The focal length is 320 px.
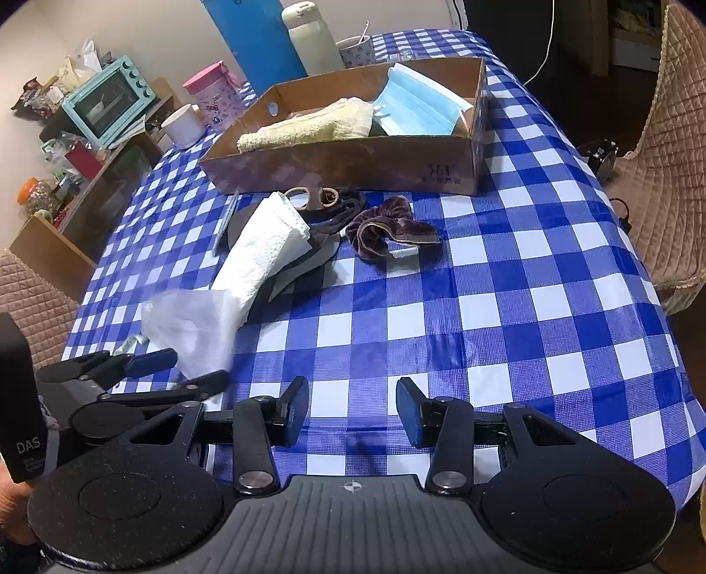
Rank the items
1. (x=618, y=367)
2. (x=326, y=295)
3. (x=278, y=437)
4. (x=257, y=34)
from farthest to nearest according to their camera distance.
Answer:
(x=257, y=34) > (x=326, y=295) > (x=618, y=367) > (x=278, y=437)

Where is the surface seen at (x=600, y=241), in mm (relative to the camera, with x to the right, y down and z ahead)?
(206, -53, 212)

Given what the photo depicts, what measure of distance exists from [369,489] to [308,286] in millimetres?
240

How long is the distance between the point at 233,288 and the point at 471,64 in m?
0.39

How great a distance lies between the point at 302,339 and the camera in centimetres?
26.0

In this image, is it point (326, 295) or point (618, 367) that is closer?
point (618, 367)

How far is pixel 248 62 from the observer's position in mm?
463

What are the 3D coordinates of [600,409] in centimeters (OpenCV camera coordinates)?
(16.0, 6.7, 15.9)

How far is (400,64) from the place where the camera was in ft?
1.18

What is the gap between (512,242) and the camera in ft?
0.79

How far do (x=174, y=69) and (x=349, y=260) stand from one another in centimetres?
146.2

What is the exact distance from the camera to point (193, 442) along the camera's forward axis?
0.229 feet

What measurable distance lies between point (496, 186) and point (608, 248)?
4.72 inches

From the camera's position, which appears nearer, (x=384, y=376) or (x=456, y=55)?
(x=384, y=376)

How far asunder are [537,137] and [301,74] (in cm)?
43.6

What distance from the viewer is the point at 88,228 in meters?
0.97

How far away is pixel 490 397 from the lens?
7.54 inches

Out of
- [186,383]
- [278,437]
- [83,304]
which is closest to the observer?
[278,437]

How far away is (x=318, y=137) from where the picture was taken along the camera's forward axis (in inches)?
12.35

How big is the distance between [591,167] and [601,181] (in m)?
0.06

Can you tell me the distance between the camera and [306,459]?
20.9 centimetres

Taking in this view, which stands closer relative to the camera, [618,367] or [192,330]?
[618,367]

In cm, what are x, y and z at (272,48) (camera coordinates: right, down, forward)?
(-14.0, -45.2, 43.9)
